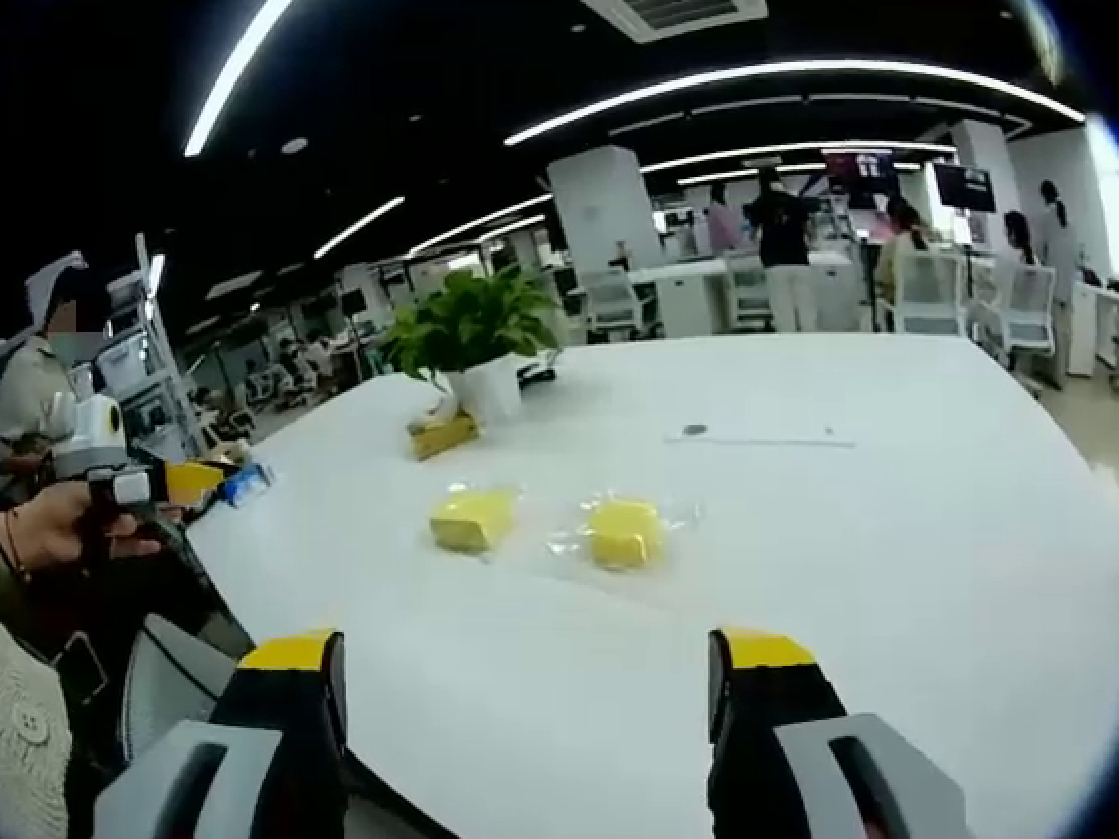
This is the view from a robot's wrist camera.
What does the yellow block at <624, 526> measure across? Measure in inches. 2.9 inches
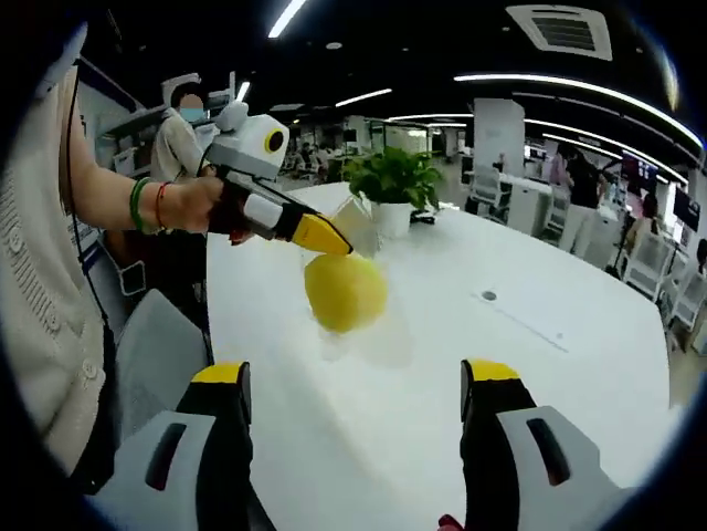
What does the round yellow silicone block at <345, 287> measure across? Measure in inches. 2.9 inches
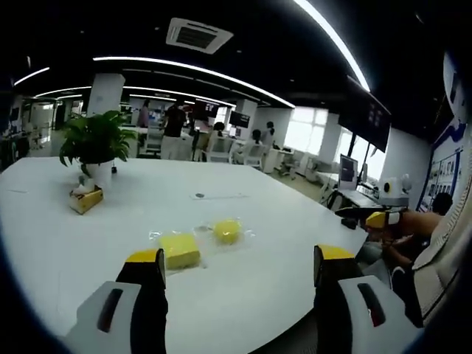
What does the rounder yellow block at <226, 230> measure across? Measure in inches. 3.0 inches
